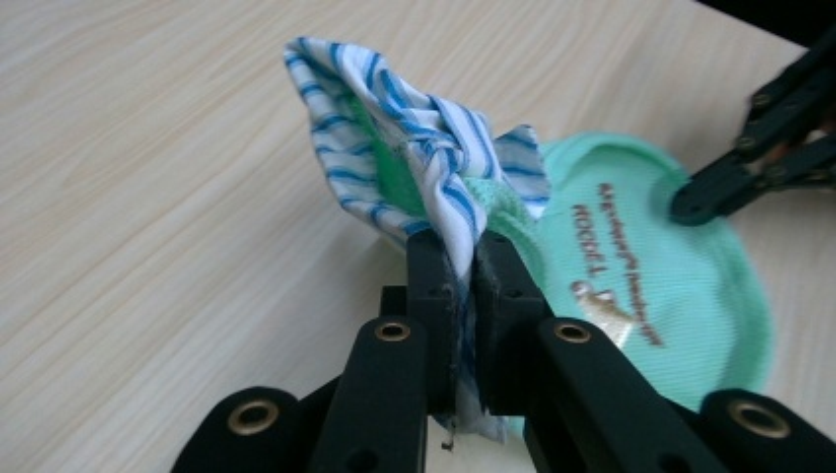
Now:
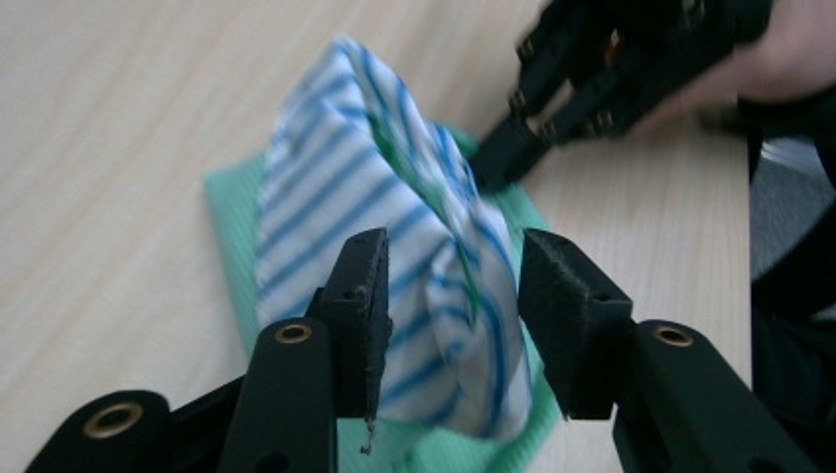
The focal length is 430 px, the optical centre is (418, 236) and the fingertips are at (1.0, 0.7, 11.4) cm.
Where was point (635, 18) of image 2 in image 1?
out of view
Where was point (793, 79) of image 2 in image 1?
out of view
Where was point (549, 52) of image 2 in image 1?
[788, 103]
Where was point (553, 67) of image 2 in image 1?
[790, 117]
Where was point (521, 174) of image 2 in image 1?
[734, 208]
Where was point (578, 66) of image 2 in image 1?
[813, 118]
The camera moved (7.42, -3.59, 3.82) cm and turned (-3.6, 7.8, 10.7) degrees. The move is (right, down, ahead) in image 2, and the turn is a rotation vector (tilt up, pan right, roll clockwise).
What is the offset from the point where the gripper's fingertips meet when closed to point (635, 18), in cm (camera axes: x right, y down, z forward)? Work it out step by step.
Match in image 1: out of view, so can't triangulate
Depth by eye ~ 15.6 cm
Right of the camera ~ 8.0 cm
Down from the camera ~ -8.0 cm
From the fingertips = (right, down, depth) - fingertips = (8.0, -8.0, 15.6) - (1.0, 0.7, 11.4) = (7.0, -8.7, 4.2) cm
Would closing now pinch that exact spot? no
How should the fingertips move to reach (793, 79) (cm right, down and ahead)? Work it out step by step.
Match in image 1: out of view, so can't triangulate
Depth by eye ~ 19.8 cm
Right of the camera ~ 17.5 cm
Down from the camera ~ -7.3 cm
From the fingertips = (right, down, depth) - fingertips = (17.5, -7.3, 19.8) - (1.0, 0.7, 11.4) = (16.5, -8.0, 8.4) cm
Would closing now pinch that exact spot? no
